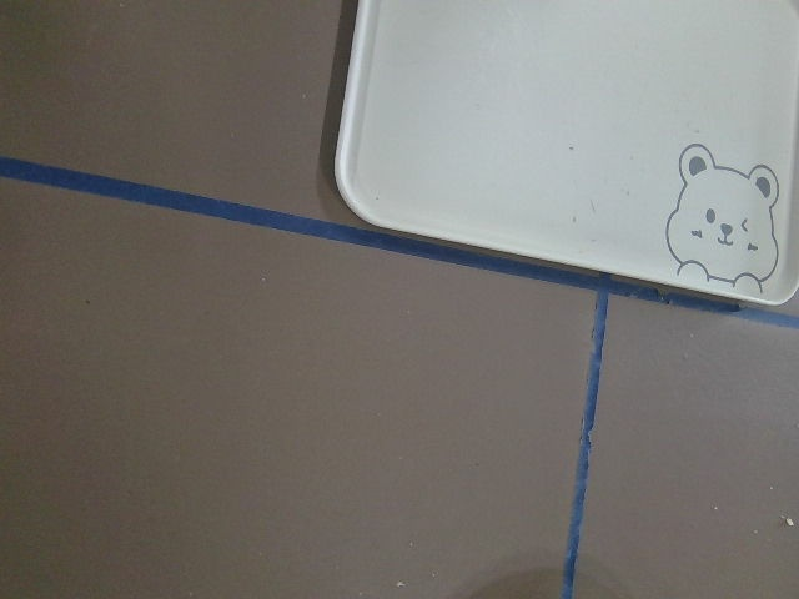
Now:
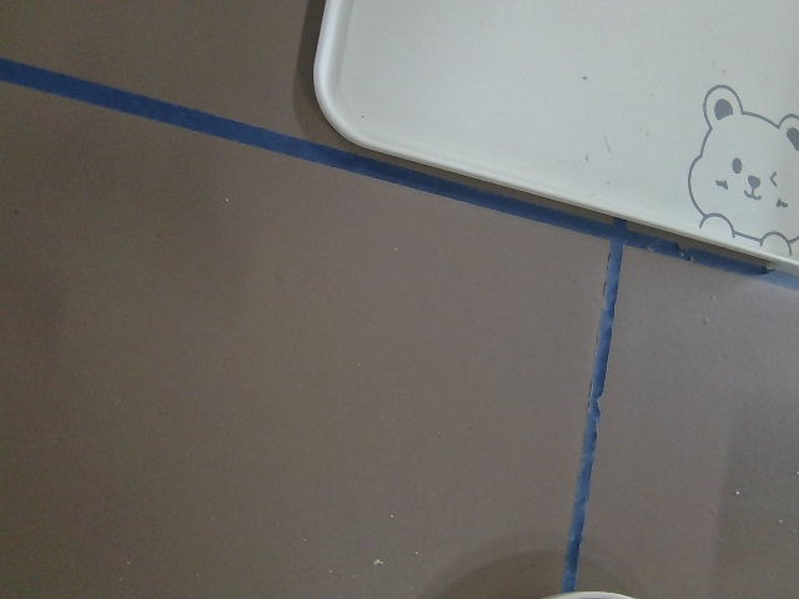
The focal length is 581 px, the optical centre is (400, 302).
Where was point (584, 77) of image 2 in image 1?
[571, 147]
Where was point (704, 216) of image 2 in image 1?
[681, 263]
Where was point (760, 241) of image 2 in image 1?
[733, 282]
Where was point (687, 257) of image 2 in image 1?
[666, 301]
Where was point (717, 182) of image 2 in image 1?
[692, 232]
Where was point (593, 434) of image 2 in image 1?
[585, 464]
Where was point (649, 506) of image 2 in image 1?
[636, 524]
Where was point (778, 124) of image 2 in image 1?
[748, 174]
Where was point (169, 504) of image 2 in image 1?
[222, 543]
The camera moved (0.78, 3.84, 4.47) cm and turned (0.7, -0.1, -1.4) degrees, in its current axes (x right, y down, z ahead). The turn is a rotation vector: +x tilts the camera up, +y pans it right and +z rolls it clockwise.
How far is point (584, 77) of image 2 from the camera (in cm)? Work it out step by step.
Match in image 1: (571, 147)
Lens distortion: small
With the camera's turn undone = (571, 147) rotated by (-0.7, 0.1, 1.4) degrees = (575, 159)
Disparity in y = 159 - 77 = 82 px
Pixels from centre = 159 - 302 = -143 px
Depth = (focal length * move down - pixels from centre * move ahead) / disparity = (581 * 3.84 - (-143) * 4.47) / 82 = (2231.04 - (-639.21)) / 82 = 2870.25 / 82 = 35.0 cm
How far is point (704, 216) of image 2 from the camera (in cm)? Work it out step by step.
Match in image 1: (681, 263)
Lens distortion: small
With the camera's turn undone = (681, 263) rotated by (-0.7, 0.1, 1.4) degrees = (683, 277)
Disparity in y = 277 - 216 = 61 px
Pixels from centre = 277 - 302 = -25 px
Depth = (focal length * move down - pixels from centre * move ahead) / disparity = (581 * 3.84 - (-25) * 4.47) / 61 = (2231.04 - (-111.75)) / 61 = 2342.79 / 61 = 38.4 cm
